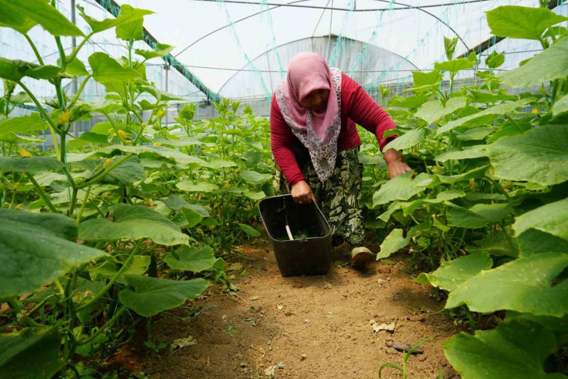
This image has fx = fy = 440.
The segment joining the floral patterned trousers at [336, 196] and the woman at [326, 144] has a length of 1.1 feet.
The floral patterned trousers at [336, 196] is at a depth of 8.5 feet.
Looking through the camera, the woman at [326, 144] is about 8.2 feet away.
